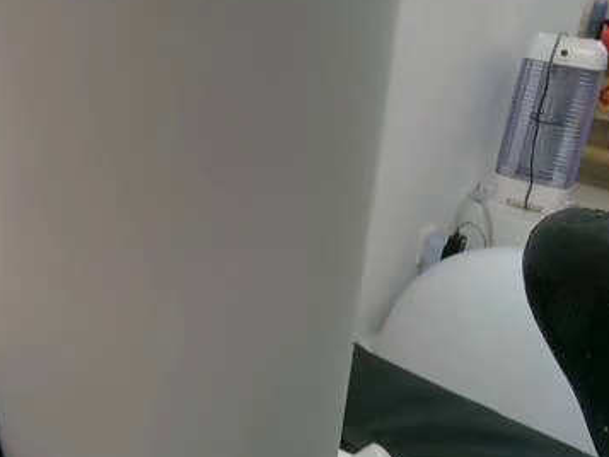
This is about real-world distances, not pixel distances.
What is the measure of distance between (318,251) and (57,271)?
0.021 meters

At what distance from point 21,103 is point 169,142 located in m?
0.011

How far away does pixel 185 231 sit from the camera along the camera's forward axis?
52 millimetres

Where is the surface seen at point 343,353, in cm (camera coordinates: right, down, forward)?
(0.3, 1.1, 6.6)

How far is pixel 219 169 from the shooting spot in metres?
0.051

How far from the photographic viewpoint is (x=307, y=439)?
64mm

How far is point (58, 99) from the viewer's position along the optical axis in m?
0.047

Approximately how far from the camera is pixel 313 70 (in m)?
0.050

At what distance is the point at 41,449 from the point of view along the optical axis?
0.059 metres

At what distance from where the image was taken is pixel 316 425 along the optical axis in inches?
2.54

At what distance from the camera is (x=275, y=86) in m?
0.049

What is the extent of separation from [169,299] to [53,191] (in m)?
0.012

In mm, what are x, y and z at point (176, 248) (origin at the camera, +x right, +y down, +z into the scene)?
(-10, 1, 53)

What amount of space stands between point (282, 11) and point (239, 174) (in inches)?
0.48

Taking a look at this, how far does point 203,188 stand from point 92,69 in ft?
0.038

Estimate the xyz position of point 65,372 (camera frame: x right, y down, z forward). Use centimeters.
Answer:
(-1.9, 1.2, 5.6)

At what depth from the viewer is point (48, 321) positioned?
5.5 cm
